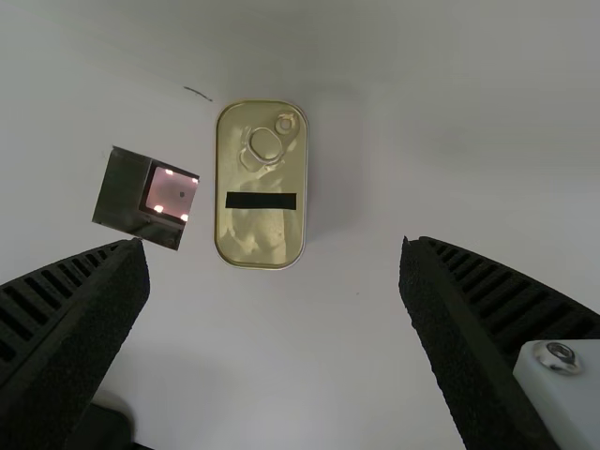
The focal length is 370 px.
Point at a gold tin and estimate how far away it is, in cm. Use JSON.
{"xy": [261, 133], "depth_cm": 21.9}
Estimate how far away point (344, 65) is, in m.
0.26
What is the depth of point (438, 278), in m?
0.09
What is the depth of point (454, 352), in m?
0.08
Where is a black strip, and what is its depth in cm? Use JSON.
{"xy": [238, 201], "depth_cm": 22.1}
